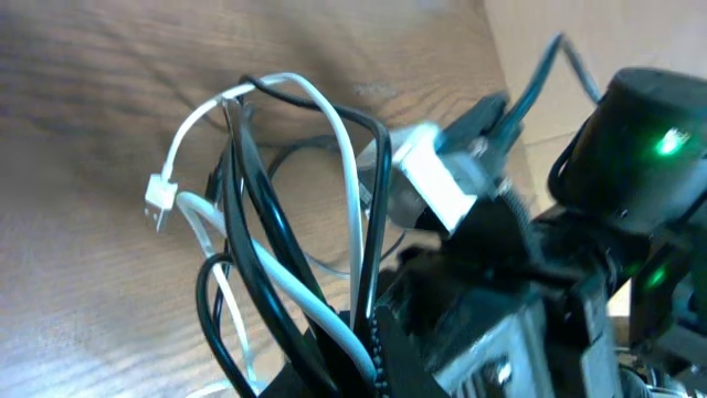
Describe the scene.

A bundle of black and white cables loops over a brown wooden surface, with a small white connector at the left. On the right is blurry dark equipment with silver parts and glowing green lights. A pale surface is visible in the upper right corner.

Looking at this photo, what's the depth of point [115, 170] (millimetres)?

Approx. 245mm

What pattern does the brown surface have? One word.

Woodgrain

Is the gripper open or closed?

It's not possible to tell, because no gripper fingers can be clearly made out.

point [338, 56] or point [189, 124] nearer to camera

Point [189, 124]

